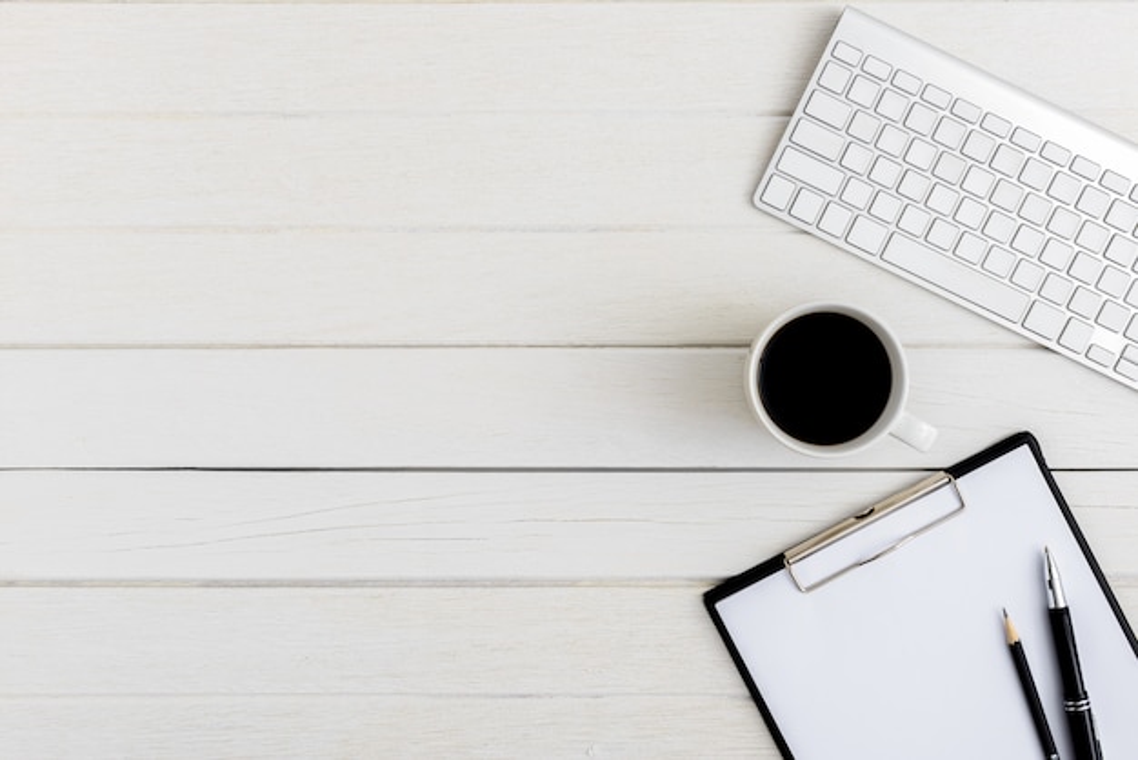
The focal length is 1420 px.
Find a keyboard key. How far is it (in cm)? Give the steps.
Position in the image: (955, 277)
Endpoints: (886, 244), (1022, 310)
Size in the image = sqrt((1022 - 886)^2 + (310 - 244)^2) = 151 px
True size: about 9.1 cm
Distance = focal length * true size / size in the image = 1420 * 9.1 / 151 = 85.6 cm
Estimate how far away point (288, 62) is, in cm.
87.9
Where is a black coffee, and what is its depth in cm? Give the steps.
Position in the image: (824, 379)
Endpoints: (758, 386), (891, 370)
Size in the image = sqrt((891 - 758)^2 + (386 - 370)^2) = 134 px
True size: about 7.7 cm
Distance = focal length * true size / size in the image = 1420 * 7.7 / 134 = 81.6 cm
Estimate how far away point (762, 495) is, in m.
0.86
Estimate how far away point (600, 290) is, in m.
0.87
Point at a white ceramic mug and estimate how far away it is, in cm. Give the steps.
Position in the image: (802, 391)
Endpoints: (751, 346), (935, 430)
Size in the image = sqrt((935 - 751)^2 + (430 - 346)^2) = 202 px
True size: about 11.5 cm
Distance = focal length * true size / size in the image = 1420 * 11.5 / 202 = 80.8 cm
